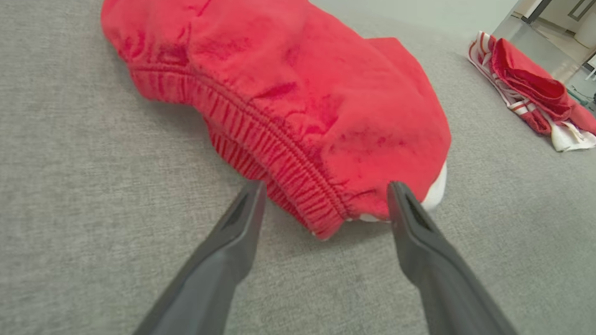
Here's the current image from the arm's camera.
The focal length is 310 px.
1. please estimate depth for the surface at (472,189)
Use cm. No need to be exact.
21 cm
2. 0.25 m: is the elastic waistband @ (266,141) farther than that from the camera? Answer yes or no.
no
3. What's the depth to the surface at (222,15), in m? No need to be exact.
0.13 m
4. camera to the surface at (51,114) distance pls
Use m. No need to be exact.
0.14 m
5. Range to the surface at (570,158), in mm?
323 mm
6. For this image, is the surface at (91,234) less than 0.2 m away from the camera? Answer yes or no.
yes
